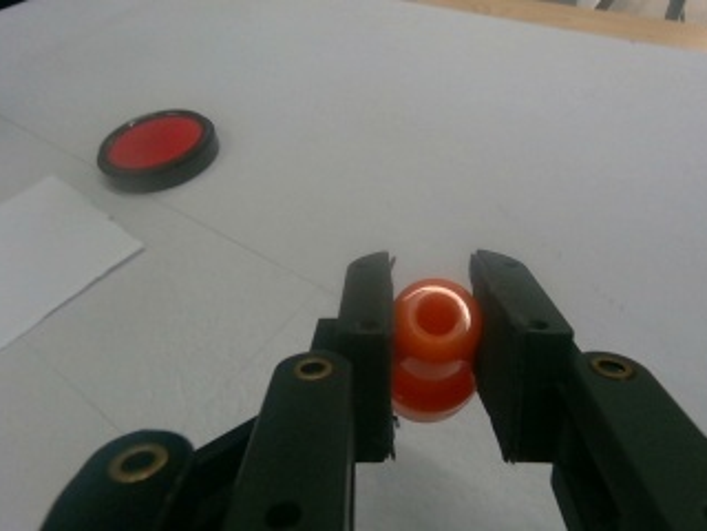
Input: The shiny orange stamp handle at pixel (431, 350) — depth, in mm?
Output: 88
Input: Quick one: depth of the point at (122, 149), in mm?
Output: 293
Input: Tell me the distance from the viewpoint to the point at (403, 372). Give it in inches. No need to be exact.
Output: 4
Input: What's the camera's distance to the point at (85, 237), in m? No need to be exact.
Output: 0.26
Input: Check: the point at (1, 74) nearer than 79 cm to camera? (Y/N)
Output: Y
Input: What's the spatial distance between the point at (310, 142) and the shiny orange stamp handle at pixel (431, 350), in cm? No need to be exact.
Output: 23
